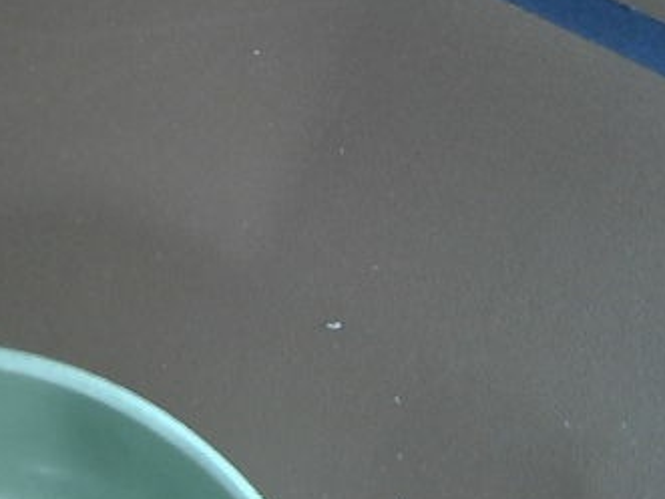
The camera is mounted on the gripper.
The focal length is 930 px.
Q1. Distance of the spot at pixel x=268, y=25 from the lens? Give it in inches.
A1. 7.7 in

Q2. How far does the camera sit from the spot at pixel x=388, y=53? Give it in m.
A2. 0.195 m

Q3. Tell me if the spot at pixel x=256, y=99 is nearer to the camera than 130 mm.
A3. no

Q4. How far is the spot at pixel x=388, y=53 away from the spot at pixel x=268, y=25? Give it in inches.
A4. 1.0 in

